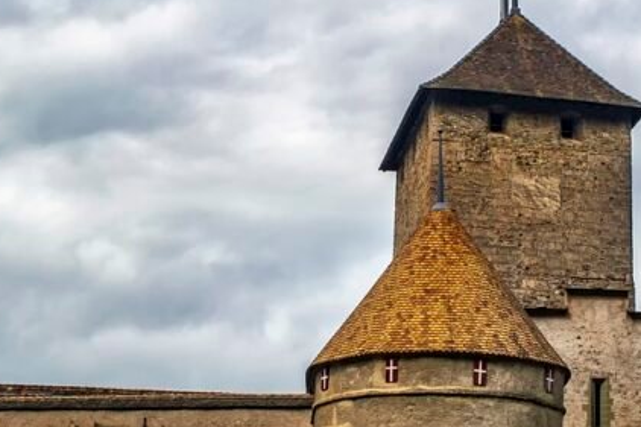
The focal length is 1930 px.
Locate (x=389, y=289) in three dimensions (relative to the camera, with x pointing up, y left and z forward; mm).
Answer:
(-1330, -1209, 33787)

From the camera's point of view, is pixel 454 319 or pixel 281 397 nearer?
pixel 454 319

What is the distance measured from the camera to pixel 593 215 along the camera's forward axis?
46.1m

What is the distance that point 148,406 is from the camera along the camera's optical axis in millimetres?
43432

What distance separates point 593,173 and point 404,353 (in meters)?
15.7

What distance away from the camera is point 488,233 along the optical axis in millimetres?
45358

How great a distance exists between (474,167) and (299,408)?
754cm

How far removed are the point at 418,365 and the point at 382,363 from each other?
647mm

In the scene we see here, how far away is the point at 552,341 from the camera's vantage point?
4283cm

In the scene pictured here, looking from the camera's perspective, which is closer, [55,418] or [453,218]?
[453,218]

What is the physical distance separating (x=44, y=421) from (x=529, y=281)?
11556mm

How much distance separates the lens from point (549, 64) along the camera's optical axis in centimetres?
4800

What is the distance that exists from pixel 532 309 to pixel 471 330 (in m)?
11.3

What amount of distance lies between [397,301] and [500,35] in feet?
56.4

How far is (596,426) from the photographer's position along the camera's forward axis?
42470 millimetres

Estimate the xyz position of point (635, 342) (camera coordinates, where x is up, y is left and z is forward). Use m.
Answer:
(-2.92, -7.12, 43.19)

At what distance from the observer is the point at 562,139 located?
153 ft

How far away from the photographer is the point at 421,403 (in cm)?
3187

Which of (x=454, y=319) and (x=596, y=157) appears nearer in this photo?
(x=454, y=319)

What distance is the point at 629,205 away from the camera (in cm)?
4663

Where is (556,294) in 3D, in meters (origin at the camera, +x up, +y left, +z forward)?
(-1.89, -5.55, 45.10)
